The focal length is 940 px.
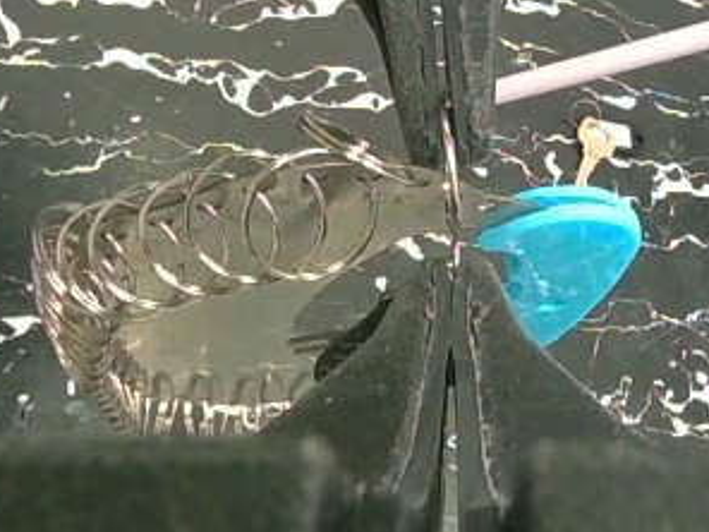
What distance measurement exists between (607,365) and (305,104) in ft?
0.66

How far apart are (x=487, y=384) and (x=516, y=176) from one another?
41.7 centimetres

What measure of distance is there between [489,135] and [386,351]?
0.187 ft

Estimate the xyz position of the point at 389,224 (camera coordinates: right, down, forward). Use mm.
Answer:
(6, -7, 159)

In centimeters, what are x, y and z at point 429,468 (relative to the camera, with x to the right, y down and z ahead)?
(0.6, 1.5, 7.4)

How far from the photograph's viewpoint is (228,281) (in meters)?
0.17

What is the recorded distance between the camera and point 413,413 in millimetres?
87

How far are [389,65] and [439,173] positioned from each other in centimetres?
1.9

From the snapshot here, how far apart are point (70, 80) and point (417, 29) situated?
1.032 ft

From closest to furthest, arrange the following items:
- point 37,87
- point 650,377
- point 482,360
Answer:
1. point 482,360
2. point 37,87
3. point 650,377

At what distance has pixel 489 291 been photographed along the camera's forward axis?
0.13 metres

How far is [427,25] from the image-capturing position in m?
0.14

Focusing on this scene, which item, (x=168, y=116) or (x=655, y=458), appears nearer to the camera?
(x=655, y=458)

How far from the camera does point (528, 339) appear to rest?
0.349 feet

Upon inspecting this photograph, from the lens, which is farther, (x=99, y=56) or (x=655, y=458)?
(x=99, y=56)

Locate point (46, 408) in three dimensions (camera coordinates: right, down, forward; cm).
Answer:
(-11.4, 5.2, 37.4)

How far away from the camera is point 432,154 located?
0.493 ft

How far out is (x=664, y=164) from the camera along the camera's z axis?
547 mm

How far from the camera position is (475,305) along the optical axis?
120mm

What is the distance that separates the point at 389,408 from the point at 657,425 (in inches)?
16.73

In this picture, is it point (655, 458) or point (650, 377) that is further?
point (650, 377)

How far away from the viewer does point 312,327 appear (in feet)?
0.58

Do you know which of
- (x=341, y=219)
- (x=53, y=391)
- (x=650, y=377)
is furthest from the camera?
(x=650, y=377)
